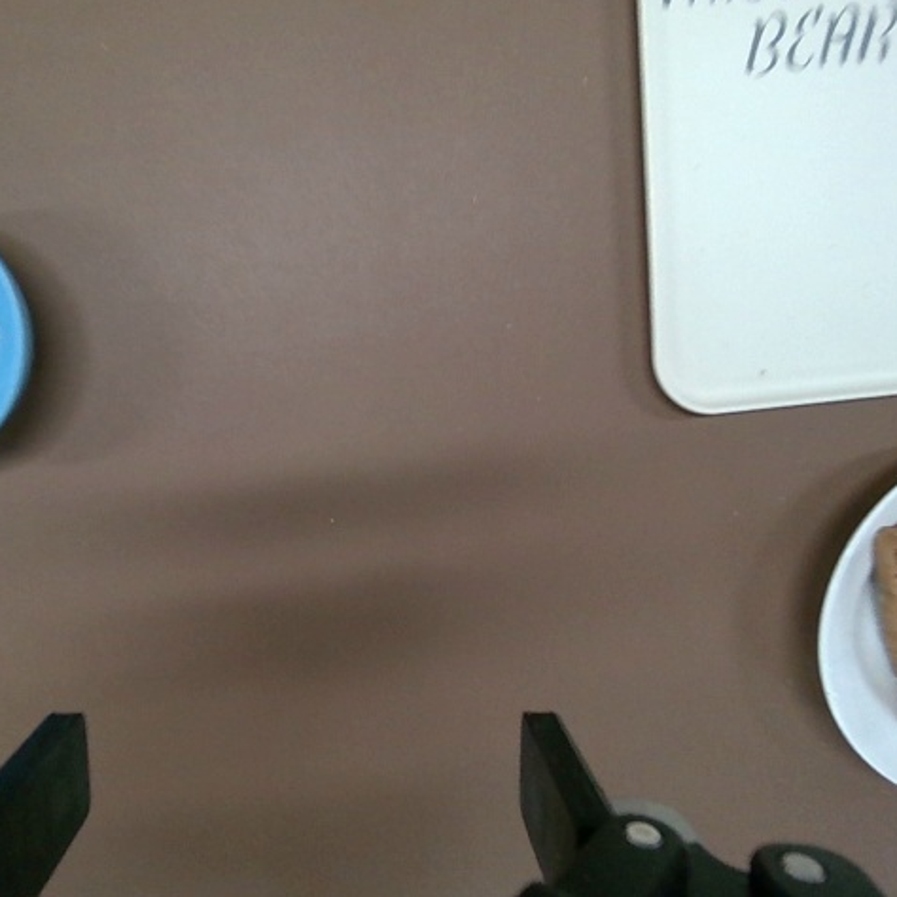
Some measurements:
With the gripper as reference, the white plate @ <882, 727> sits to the right.
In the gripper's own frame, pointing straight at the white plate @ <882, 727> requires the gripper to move down.
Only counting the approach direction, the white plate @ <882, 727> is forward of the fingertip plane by 264 millimeters.
